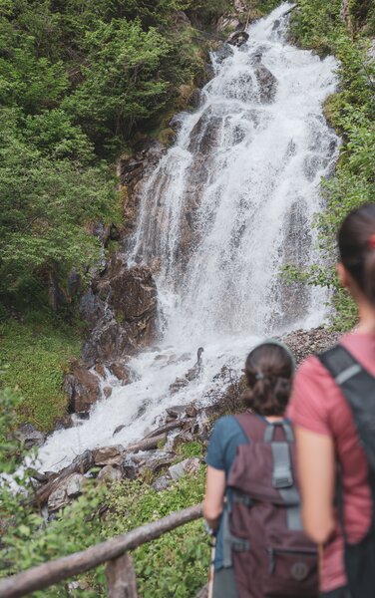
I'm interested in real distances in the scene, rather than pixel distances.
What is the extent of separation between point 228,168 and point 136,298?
590 centimetres

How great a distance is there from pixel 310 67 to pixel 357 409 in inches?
830

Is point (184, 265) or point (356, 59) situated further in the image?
point (184, 265)

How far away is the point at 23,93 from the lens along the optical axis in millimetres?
15070

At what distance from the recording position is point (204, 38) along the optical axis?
2230cm

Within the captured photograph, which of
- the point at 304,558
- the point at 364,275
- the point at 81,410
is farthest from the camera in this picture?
the point at 81,410

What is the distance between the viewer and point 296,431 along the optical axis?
4.15 feet

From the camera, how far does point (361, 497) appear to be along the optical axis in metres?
1.24

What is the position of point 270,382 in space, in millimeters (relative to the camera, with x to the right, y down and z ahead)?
(351, 351, 1873)

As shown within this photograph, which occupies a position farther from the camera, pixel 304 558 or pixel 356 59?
pixel 356 59

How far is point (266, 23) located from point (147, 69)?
11.9 m

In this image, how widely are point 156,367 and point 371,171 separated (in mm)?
7729

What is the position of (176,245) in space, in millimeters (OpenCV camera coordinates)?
(-392, -1826, 15188)

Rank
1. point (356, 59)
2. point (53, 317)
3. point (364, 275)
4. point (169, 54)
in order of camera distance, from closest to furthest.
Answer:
point (364, 275) < point (356, 59) < point (53, 317) < point (169, 54)

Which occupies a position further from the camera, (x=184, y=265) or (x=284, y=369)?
(x=184, y=265)

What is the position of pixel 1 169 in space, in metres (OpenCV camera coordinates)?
(-4.35, -3.02, 10.38)

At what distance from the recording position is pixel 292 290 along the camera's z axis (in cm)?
1280

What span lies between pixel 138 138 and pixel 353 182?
45.4 ft

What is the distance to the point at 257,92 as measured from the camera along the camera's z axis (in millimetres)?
18750

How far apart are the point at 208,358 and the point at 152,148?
33.0 feet

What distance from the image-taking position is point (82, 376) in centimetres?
1150

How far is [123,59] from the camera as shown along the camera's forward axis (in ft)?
51.2

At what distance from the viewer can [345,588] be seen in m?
1.31
